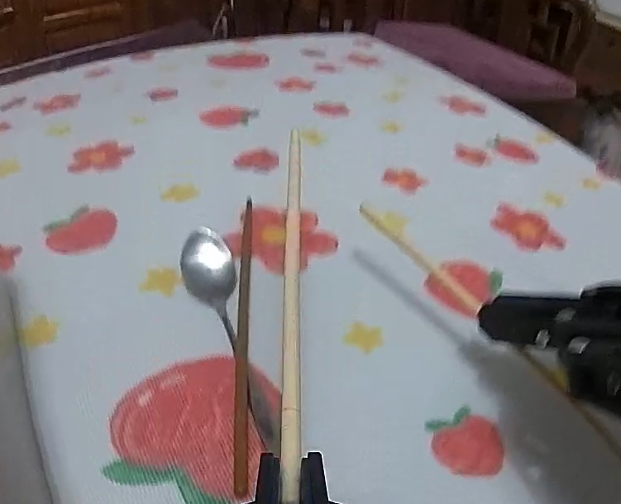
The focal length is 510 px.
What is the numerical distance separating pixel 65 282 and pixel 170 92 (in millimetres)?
307

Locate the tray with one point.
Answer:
(11, 359)

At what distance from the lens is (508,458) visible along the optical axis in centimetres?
19.7

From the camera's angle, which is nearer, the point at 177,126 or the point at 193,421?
the point at 193,421

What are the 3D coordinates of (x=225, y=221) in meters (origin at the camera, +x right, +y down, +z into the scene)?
(-0.053, -0.020, 0.319)

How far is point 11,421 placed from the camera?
15.1 cm

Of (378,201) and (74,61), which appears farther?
(74,61)

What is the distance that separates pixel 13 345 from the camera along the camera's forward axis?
0.21 meters

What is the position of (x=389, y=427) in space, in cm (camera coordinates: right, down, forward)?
(3.5, 7.4, 20.7)

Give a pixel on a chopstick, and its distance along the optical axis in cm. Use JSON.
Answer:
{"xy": [290, 310], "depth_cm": 16.3}

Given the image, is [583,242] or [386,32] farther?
[386,32]

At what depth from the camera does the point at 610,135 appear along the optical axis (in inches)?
61.36

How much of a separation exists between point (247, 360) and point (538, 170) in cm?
33.8

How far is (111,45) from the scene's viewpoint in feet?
3.58

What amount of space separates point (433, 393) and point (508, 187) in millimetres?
233

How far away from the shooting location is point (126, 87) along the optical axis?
0.53 meters

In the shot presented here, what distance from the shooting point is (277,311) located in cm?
25.8

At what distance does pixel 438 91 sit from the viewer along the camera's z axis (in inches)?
22.75

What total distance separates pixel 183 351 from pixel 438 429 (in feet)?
0.40
